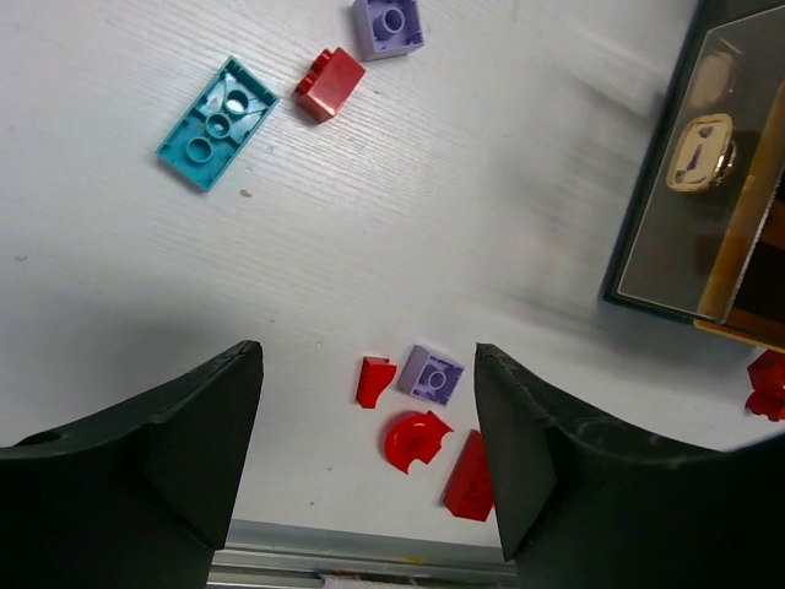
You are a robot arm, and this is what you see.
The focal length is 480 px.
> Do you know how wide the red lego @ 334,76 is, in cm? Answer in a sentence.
A gripper closing on the red lego @ 334,76 needs an opening of about 2.4 cm.
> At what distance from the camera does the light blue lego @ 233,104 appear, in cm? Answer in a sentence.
The depth of the light blue lego @ 233,104 is 25.6 cm.
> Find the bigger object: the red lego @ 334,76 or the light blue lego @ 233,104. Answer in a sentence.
Out of the red lego @ 334,76 and the light blue lego @ 233,104, the one that is bigger in person is the light blue lego.
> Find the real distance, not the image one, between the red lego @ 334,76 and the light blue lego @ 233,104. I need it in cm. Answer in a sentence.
Measured point to point, the red lego @ 334,76 and the light blue lego @ 233,104 are 5.6 cm apart.
